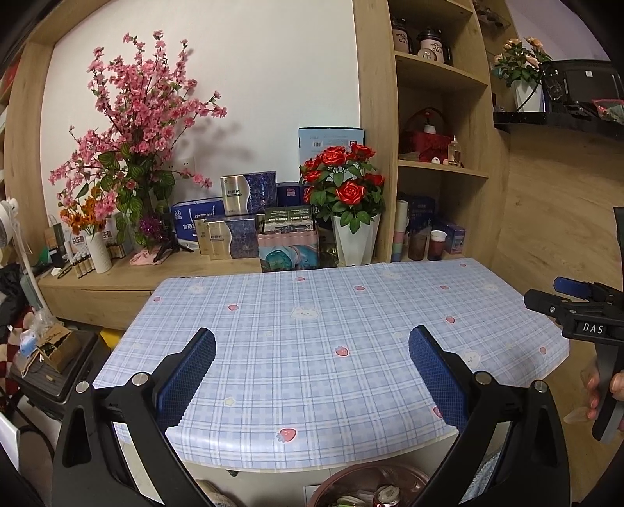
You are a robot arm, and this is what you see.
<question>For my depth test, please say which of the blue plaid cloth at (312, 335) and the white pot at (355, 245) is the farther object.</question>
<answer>The white pot is further.</answer>
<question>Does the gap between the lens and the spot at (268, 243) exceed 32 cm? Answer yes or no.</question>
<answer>yes</answer>
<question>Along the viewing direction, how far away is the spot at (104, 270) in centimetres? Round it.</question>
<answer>Roughly 85 cm from the viewpoint.</answer>
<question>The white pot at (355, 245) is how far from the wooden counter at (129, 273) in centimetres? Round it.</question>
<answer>Close to 97 cm.</answer>
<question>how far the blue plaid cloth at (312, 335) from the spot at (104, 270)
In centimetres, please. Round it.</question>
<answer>Estimated: 108 cm.</answer>
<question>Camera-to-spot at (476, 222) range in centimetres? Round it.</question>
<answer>It's roughly 81 cm from the lens.</answer>
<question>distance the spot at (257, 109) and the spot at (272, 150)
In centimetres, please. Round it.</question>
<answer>approx 21 cm</answer>
